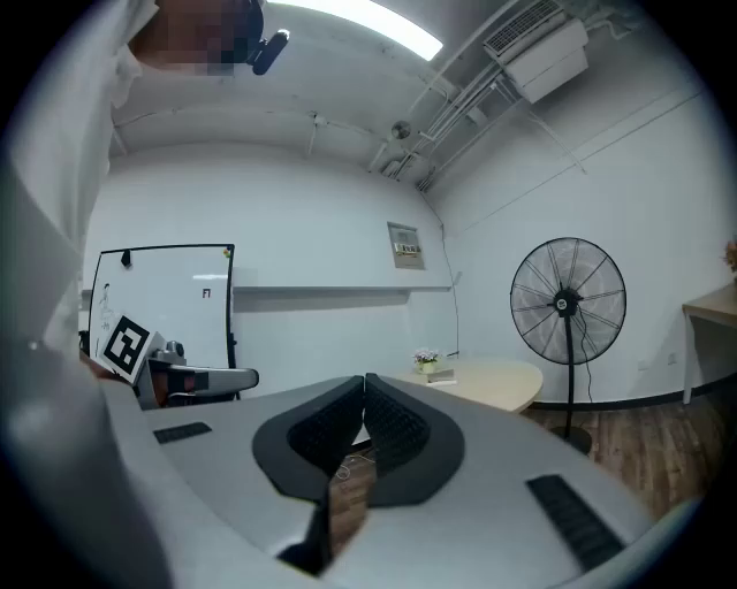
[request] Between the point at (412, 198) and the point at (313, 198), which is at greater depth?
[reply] The point at (412, 198)
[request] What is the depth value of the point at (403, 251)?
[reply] 1.90 m
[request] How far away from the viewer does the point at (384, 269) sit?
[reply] 1.65 m
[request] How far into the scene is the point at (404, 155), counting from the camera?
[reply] 1.87 m
